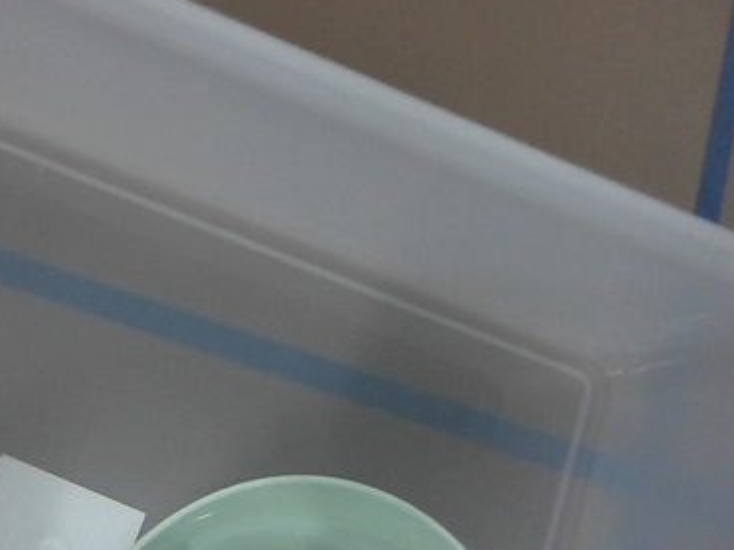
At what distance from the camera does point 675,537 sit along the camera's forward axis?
0.853 feet

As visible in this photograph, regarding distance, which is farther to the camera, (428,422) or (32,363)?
(428,422)

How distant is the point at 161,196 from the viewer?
10.93 inches

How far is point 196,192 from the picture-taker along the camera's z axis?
27.8 cm

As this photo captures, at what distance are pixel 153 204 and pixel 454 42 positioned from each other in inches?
4.68

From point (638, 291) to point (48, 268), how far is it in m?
0.166

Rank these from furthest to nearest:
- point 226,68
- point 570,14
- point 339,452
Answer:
1. point 570,14
2. point 339,452
3. point 226,68

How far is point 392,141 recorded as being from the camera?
21.0 cm

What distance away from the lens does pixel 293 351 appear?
0.282m

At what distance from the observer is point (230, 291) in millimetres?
279

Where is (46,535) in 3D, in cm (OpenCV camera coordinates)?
(-8.9, 7.3, 25.3)

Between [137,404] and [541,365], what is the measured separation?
0.422 ft

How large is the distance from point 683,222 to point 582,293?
0.056 meters

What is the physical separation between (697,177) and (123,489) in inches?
8.69

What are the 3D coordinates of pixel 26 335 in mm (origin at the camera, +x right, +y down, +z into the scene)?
(-99, 18, 260)

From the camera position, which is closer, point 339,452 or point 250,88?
point 250,88

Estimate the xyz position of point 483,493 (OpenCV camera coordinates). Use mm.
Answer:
(35, 67, 292)

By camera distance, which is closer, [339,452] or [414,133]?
[414,133]

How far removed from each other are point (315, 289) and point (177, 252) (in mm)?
45

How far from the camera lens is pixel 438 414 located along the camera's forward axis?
0.292 m

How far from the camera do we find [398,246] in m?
0.274

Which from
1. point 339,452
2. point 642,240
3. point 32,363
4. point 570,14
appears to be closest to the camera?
point 642,240

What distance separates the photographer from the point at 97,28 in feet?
0.651
